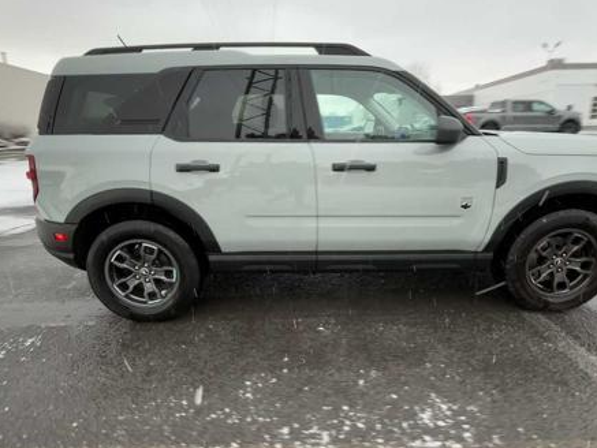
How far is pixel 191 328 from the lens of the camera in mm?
3166

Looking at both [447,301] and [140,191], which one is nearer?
[140,191]

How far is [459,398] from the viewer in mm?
2365

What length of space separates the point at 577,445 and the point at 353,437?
42.0 inches

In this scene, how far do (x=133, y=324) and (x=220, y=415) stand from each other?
4.48 feet

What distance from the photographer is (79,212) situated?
10.0 ft

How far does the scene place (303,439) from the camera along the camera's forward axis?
6.86 feet

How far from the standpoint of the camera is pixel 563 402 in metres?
2.33

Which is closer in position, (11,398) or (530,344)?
(11,398)

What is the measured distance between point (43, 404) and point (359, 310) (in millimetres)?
2207

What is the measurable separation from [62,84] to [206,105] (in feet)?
3.44

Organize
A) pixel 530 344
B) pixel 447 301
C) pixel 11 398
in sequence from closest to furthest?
pixel 11 398, pixel 530 344, pixel 447 301

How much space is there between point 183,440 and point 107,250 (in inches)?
63.0

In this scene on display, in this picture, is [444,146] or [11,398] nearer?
[11,398]

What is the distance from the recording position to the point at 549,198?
10.2ft

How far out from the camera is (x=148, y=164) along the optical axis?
294 cm

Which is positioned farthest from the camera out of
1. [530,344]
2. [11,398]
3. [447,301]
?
[447,301]

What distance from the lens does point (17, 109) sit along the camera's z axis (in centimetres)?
2173

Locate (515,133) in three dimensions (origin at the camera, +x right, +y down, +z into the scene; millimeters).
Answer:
(1711, -718, 3298)

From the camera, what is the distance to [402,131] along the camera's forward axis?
3.02 m

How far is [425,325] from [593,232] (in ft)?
4.70

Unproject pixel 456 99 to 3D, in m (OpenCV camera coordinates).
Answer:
(21.83, -17.27, 57.58)

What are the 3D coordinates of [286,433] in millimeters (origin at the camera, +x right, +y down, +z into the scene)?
(-63, 1055, 2127)
